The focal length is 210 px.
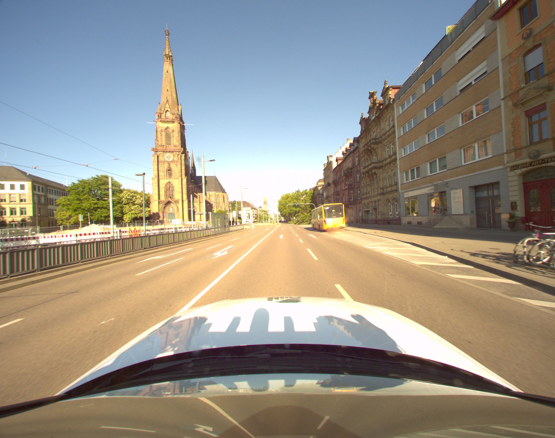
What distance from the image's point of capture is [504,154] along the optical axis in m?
14.8

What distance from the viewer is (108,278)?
662cm

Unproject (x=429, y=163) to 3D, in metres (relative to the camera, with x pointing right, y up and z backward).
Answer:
(16.09, 5.84, -22.61)

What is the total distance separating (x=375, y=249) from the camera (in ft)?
32.4

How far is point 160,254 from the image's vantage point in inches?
459

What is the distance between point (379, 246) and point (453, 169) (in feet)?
50.3

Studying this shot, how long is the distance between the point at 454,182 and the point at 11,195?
120837mm

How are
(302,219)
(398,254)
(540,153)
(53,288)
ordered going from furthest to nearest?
(302,219) > (540,153) > (398,254) > (53,288)

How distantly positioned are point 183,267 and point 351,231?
61.8 feet

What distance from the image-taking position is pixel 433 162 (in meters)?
22.5

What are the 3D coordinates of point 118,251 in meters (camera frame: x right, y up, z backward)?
(-8.25, -1.70, -10.51)

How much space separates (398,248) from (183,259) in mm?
9870

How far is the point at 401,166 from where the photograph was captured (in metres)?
27.6

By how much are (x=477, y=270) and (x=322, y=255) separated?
474 centimetres

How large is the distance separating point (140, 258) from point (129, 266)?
2.08 m

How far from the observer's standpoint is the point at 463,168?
18.2 m

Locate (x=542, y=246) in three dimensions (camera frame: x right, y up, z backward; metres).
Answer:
(6.66, -0.71, -5.30)

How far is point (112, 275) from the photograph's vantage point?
6996mm

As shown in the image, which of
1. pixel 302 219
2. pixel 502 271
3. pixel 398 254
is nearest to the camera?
pixel 502 271

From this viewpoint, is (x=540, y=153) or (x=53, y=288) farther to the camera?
(x=540, y=153)

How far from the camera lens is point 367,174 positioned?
117ft

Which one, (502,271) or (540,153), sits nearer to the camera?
(502,271)
